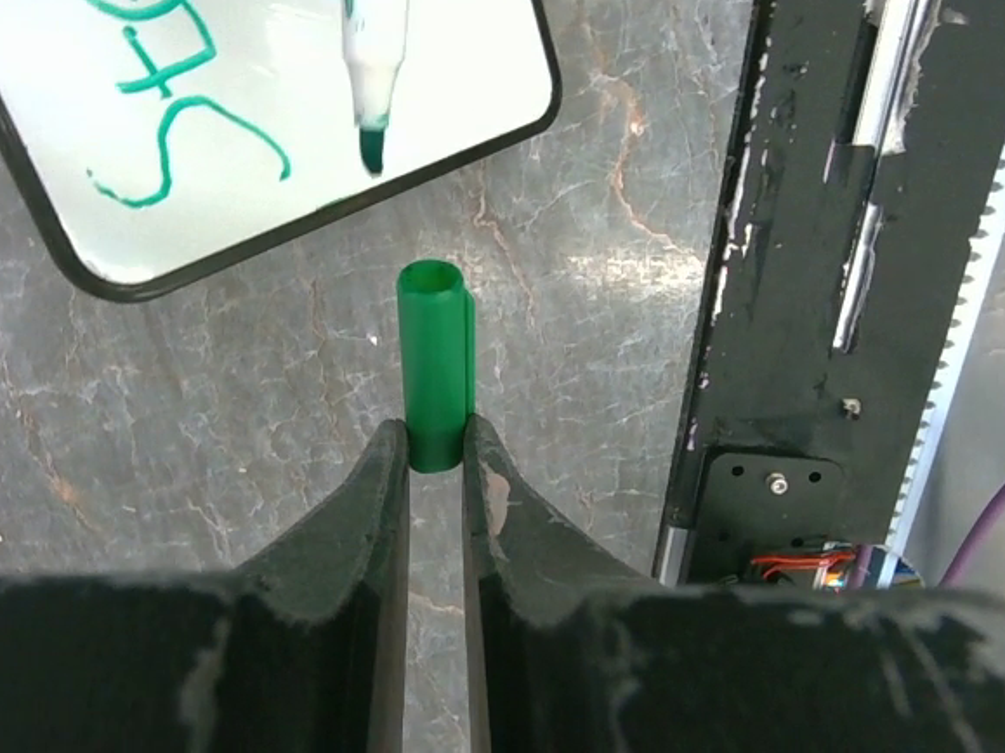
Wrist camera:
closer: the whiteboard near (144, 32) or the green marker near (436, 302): the green marker
